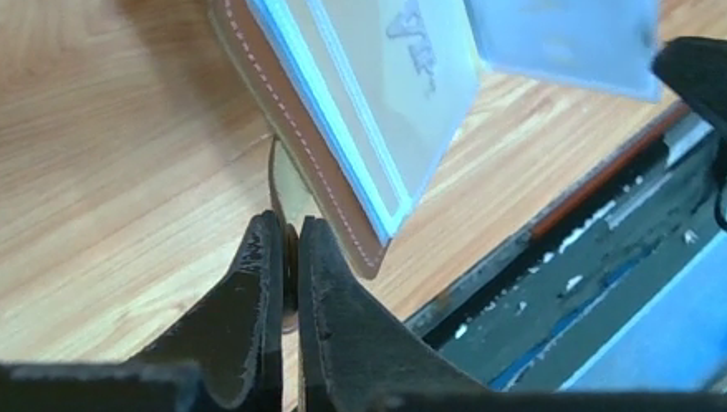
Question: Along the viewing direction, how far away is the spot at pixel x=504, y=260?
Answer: 341 mm

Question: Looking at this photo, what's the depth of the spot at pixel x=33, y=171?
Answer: 157 mm

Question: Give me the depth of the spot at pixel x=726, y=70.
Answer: 168 mm

